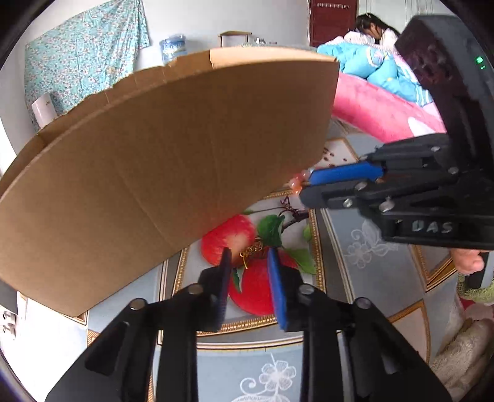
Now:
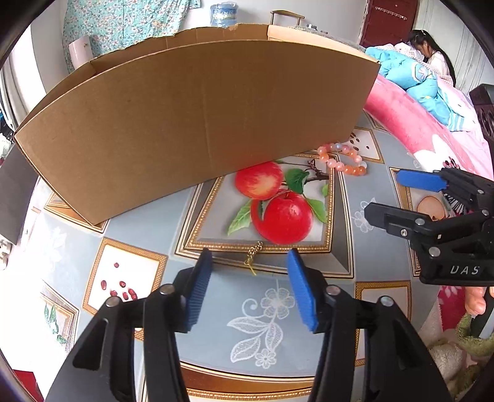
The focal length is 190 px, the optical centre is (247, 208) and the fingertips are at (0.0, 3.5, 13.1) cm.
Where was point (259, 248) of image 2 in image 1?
[244, 325]
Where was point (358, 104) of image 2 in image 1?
[325, 113]
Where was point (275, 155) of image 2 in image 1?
[243, 205]
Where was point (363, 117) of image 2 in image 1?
[332, 125]
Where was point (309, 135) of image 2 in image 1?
[277, 168]
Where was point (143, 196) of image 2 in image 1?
[114, 283]
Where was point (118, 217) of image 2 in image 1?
[95, 308]
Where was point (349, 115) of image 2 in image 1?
[317, 129]
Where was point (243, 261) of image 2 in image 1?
[230, 342]
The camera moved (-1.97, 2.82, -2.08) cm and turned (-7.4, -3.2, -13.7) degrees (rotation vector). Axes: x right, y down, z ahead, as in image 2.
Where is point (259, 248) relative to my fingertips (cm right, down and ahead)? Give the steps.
Same point in image 1: (244, 325)
Lens distortion: too large to triangulate
Estimated depth ≈ 13.0 cm
Right of the camera = (x − centre x) × depth / focal length = (259 − 247) × 13.0 / 190 = 0.8 cm
Down from the camera = (y − centre y) × depth / focal length = (248 − 208) × 13.0 / 190 = 2.7 cm
Offset = (right, down, depth) − fingertips = (0.8, 2.7, 13.0) − (0.0, 3.5, 13.1) = (0.8, -0.8, -0.1) cm
Would closing now pinch that exact spot? yes
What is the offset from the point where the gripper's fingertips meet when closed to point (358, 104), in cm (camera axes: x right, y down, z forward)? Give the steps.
Same point in image 1: (325, 113)
Lens distortion: too large to triangulate
Estimated depth ≈ 14.8 cm
Right of the camera ≈ 11.3 cm
Down from the camera ≈ -10.5 cm
Offset = (right, down, depth) − fingertips = (11.3, -10.5, 14.8) − (0.0, 3.5, 13.1) = (11.3, -14.0, 1.7) cm
Would closing now pinch that exact spot? no
